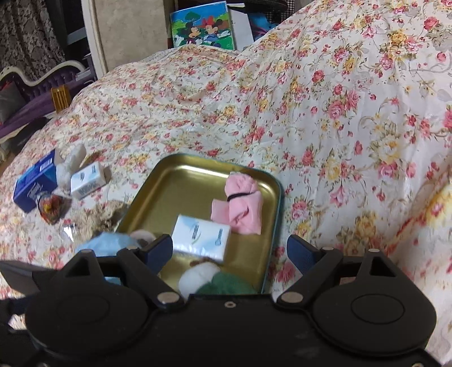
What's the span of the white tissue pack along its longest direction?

72 mm

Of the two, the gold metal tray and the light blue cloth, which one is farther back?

the gold metal tray

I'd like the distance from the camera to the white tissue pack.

258 mm

